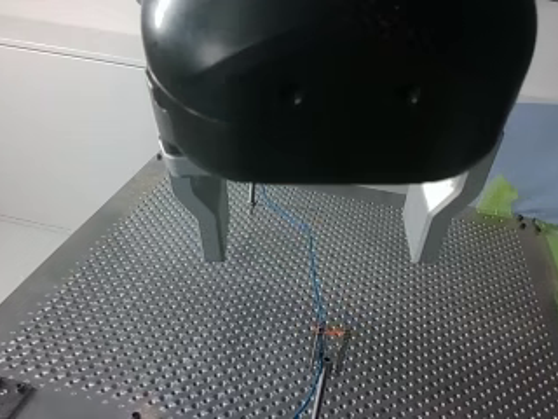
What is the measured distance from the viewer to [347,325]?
2.496ft

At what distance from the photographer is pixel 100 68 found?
5.376ft

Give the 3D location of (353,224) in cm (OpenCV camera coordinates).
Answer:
(14.1, 2.8, 100.2)

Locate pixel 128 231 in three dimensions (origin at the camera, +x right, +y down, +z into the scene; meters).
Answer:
(-0.259, 0.038, 0.911)

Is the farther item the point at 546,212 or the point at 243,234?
the point at 546,212

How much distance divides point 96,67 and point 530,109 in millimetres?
1274

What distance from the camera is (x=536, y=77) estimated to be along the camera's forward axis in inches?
61.54

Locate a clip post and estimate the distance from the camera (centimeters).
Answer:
[332, 336], 72.5 centimeters

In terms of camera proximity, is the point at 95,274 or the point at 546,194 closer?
the point at 95,274

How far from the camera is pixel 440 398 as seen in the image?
0.663 m

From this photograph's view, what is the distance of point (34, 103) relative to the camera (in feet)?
5.779

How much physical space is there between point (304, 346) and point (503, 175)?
72.3 cm

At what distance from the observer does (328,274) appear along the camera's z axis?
859mm

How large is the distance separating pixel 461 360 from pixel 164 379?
39.8 cm

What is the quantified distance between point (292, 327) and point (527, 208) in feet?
2.126

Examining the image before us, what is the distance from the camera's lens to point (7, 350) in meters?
0.661

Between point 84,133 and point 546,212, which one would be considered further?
point 84,133

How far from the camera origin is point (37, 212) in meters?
2.010

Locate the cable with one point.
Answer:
(313,264)
